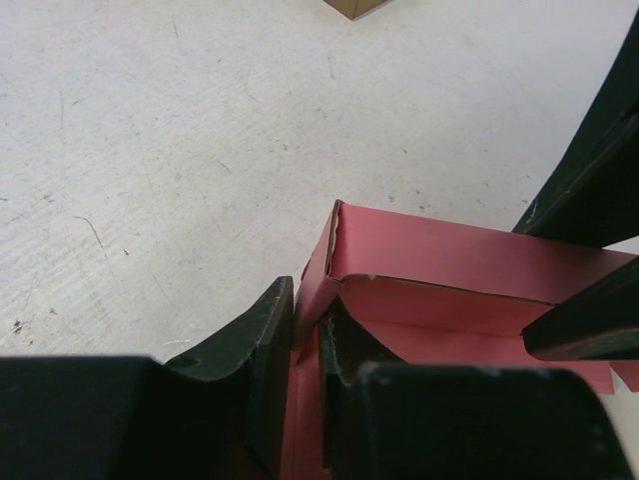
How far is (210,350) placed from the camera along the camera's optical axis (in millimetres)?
81

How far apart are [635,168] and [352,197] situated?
0.430 feet

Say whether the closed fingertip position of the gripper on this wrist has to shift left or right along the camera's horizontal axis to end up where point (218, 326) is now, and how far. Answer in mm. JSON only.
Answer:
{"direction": "left", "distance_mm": 36}

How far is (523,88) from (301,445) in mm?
290

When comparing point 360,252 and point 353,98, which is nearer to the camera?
point 360,252

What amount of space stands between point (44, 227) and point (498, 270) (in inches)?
6.94

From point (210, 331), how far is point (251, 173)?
8.4 cm

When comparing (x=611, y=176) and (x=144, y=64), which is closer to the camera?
(x=611, y=176)

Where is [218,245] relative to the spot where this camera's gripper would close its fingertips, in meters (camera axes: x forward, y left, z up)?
(0.030, 0.040, 0.017)

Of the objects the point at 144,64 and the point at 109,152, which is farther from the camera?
the point at 144,64

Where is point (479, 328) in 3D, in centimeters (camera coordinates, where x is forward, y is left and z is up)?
(16.0, -6.7, -3.4)

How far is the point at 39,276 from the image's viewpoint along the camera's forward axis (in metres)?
0.16

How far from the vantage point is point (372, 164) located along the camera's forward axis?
0.731 ft

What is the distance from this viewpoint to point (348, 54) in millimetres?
266

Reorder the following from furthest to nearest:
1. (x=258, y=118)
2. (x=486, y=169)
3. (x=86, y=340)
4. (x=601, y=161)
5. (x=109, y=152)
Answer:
(x=486, y=169) > (x=258, y=118) > (x=109, y=152) > (x=86, y=340) > (x=601, y=161)

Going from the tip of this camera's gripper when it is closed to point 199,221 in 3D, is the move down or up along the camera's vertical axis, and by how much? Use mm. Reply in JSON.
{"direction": "up", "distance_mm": 28}

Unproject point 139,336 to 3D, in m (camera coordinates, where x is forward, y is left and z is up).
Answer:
(0.154, 0.070, -0.036)

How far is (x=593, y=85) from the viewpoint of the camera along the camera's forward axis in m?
0.32

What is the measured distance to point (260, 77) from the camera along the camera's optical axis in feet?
0.78

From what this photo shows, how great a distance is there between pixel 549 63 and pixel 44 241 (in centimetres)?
37.1

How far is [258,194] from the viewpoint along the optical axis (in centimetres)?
19.7

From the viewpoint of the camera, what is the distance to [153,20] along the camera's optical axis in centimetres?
24.1

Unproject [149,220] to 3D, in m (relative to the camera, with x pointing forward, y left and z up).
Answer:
(0.178, 0.076, 0.011)

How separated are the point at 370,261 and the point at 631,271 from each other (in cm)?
5.5

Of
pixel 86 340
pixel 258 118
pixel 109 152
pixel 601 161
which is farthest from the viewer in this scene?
pixel 258 118

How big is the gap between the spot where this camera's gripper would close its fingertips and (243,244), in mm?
48

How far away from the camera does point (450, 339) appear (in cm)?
16.1
